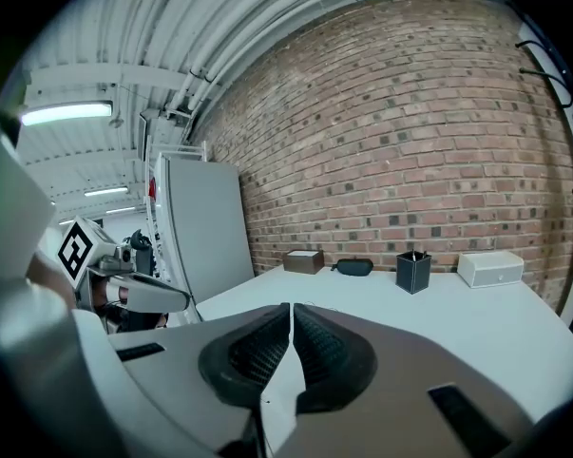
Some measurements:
how far away is the surface at (410, 223) from the surface at (366, 267)
Write numbers in words.
Answer: Twenty-seven centimetres.
how far away is the surface at (338, 215) from the surface at (220, 240)
Write numbers in words.
Answer: Seventy-four centimetres.
how far away is the surface at (188, 257) from the surface at (237, 175)
Write numbers in words.
Answer: Sixty-seven centimetres.
Compared with the surface at (410, 223), is the surface at (220, 240) farther from the camera? (yes/no)
Answer: Yes.
please estimate depth for the surface at (393, 120)
Write numbers in words.
Answer: Forty-five centimetres.
Camera distance of the surface at (366, 267)? Write numbers in words.
Answer: Fifty-four centimetres.
Tell me the distance between the camera and the surface at (188, 257). Write numbers in words.
Answer: Seventy-four centimetres.
